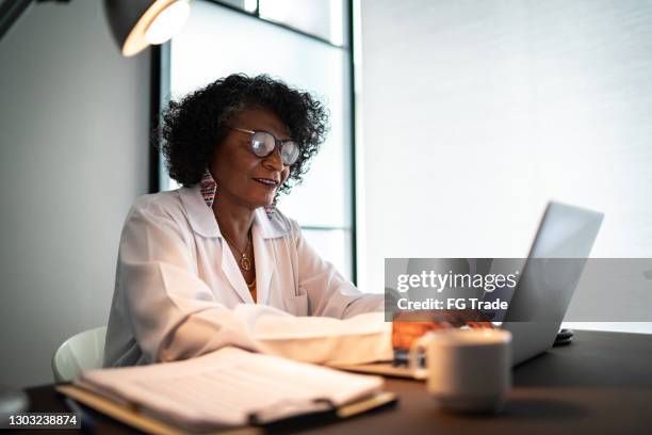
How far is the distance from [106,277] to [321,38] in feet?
7.44

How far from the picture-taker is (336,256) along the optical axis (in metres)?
3.93

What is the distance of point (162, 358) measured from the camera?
1054 mm

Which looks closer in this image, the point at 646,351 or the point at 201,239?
the point at 646,351

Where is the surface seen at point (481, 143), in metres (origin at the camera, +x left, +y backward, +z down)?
(-0.98, -3.48, -0.47)

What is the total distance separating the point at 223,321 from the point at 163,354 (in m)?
0.15

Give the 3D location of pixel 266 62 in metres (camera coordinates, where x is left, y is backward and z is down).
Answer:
(0.37, -3.49, -0.98)

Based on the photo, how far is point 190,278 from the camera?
118cm

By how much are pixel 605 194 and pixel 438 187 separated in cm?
99

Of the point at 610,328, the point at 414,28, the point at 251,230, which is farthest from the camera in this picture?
the point at 414,28

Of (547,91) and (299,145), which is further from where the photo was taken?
(547,91)

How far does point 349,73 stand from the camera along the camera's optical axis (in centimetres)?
408

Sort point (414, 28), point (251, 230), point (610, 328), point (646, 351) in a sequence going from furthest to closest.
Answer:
point (414, 28), point (610, 328), point (251, 230), point (646, 351)

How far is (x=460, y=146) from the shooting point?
3.54 meters

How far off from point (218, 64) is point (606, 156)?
7.33 feet

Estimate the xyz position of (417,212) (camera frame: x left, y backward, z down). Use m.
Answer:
(-0.61, -3.68, -0.03)

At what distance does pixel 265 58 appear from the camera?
348 centimetres

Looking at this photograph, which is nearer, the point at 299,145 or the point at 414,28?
the point at 299,145

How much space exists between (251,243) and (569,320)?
7.10ft

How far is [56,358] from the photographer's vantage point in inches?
54.3

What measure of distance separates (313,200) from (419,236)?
762 mm

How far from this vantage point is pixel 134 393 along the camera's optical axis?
26.5 inches

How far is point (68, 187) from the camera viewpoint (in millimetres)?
2455
